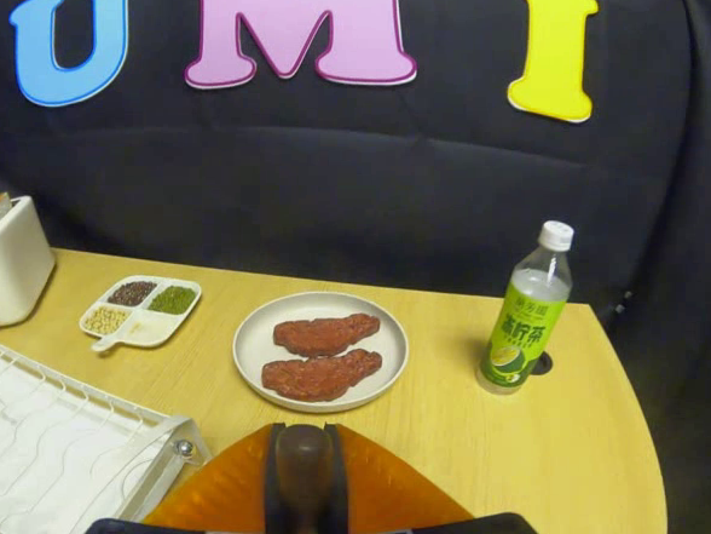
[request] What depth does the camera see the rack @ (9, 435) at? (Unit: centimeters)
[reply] 26.5 cm.
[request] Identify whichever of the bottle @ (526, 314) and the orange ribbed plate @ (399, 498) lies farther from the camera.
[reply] The bottle.
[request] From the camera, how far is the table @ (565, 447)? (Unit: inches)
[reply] 12.4 in.
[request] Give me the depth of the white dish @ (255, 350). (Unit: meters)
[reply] 0.426 m.
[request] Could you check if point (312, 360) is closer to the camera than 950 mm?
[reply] Yes.
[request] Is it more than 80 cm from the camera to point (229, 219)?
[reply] No.
